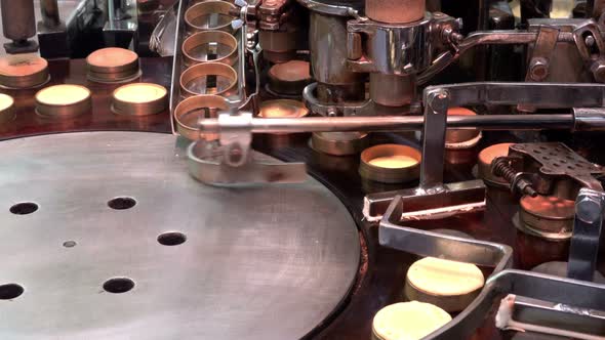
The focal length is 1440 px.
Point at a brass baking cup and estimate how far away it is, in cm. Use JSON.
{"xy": [443, 296], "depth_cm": 115.9}
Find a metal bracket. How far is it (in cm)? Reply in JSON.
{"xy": [433, 173], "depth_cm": 129.0}
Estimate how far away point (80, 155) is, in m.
1.401
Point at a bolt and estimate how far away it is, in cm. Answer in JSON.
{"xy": [511, 175], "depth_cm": 127.9}
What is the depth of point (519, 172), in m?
1.283
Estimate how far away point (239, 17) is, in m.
1.409
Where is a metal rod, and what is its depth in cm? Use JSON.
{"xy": [396, 123], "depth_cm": 123.2}
